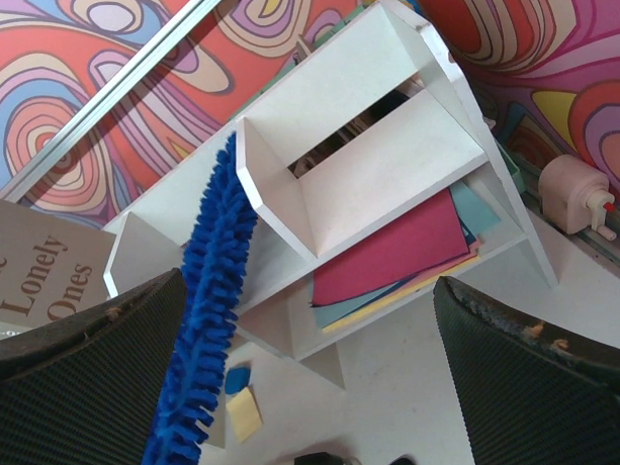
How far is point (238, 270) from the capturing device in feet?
1.230

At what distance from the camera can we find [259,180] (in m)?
0.373

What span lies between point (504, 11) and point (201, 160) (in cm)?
36.7

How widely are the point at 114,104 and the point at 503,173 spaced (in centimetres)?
59.4

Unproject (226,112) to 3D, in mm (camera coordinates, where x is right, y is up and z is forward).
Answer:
(-158, 226, 755)

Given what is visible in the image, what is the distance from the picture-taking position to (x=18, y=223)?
0.443 m

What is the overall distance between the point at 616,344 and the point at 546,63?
30.6cm

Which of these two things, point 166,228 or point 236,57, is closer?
point 166,228

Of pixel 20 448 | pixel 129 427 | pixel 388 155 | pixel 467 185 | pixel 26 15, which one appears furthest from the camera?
pixel 26 15

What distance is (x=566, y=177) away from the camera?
19.12 inches

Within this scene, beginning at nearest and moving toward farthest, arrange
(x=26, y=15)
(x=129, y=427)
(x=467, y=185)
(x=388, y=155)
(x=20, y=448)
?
(x=20, y=448) < (x=129, y=427) < (x=388, y=155) < (x=467, y=185) < (x=26, y=15)

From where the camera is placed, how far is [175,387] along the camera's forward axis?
0.327 meters

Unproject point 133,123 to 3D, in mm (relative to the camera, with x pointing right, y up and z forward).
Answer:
(-321, 198, 728)

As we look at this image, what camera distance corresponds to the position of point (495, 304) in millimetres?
109

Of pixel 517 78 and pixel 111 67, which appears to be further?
pixel 111 67

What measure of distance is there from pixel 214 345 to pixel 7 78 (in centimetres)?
61.2

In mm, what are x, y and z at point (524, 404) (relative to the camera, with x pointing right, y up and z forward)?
(47, -38, 86)

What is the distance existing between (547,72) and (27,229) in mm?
597

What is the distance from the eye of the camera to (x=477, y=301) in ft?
0.375

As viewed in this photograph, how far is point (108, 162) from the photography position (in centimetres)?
75.9

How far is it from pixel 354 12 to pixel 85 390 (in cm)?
72.9

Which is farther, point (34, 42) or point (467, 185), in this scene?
point (34, 42)

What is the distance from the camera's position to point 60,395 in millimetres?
78
